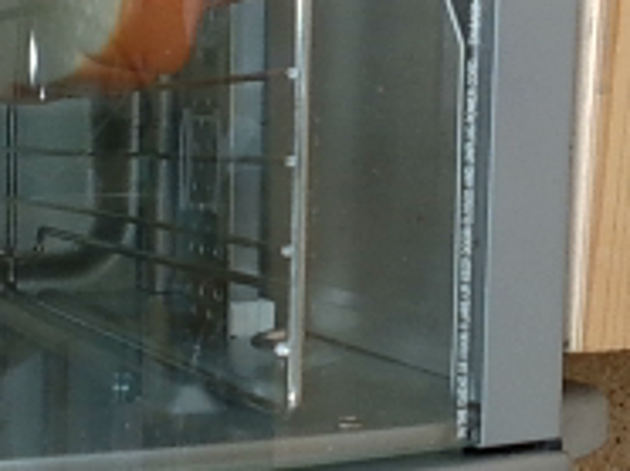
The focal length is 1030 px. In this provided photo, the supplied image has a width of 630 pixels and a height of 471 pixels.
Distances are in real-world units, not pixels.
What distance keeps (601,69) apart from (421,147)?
1.71 inches

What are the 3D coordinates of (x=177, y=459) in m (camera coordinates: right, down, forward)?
(-0.026, 0.043, 0.201)

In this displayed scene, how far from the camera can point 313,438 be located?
21.2cm

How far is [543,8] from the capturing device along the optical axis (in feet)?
0.756

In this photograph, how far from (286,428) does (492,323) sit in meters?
0.054

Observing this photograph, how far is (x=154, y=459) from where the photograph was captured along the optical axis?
0.653 feet

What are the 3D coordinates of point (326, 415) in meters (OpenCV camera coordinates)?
(0.002, 0.038, 0.221)

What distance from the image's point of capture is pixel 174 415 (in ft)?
0.730

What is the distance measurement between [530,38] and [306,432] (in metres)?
0.098

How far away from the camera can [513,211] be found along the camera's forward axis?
9.17 inches

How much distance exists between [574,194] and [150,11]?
0.104 metres

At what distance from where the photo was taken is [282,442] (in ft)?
0.687

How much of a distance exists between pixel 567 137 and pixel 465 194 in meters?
0.026

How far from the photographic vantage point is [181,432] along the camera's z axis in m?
0.213

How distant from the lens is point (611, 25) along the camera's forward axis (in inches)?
9.25

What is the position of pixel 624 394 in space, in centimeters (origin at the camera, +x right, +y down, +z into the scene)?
(9.0, 4.6, 31.2)

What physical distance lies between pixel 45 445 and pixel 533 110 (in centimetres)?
12.6

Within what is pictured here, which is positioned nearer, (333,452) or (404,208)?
(333,452)

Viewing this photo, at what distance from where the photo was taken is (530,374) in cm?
23.6
